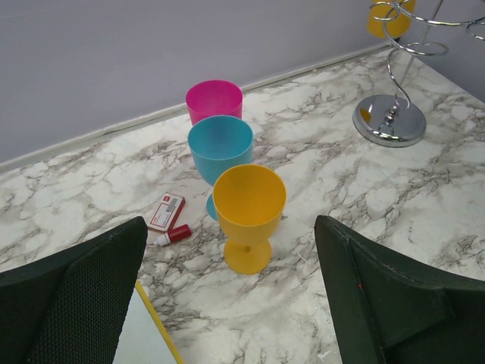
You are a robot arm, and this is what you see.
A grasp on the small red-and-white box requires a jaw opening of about four centimetres.
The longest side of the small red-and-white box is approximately seven centimetres.
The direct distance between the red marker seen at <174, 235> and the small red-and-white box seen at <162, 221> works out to three centimetres.
